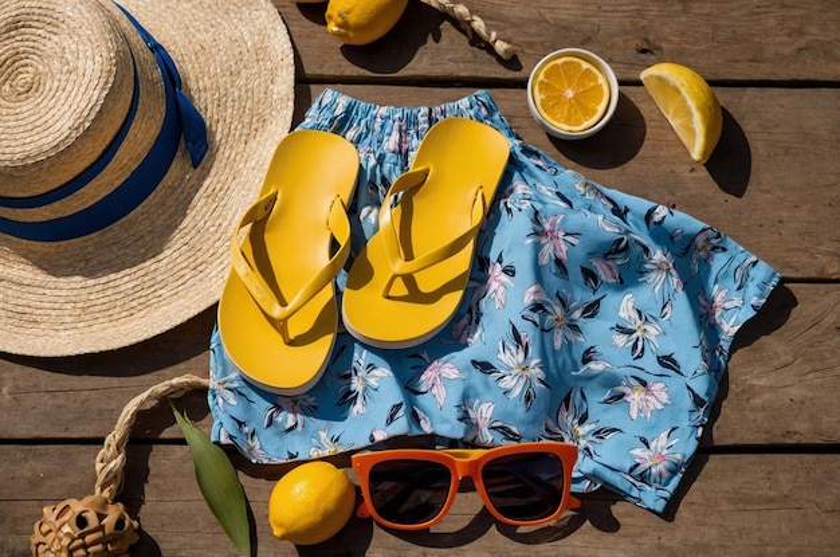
max-extent winner the orange sunglasses vs the yellow flip flop at (289, 265) = yellow flip flop
the yellow citrus fruit at (686, 106) measured length (cm) = 8.3
true width of the yellow flip flop at (289, 265) (cm) = 8.5
width across the yellow citrus fruit at (686, 106) (cm) = 4.3
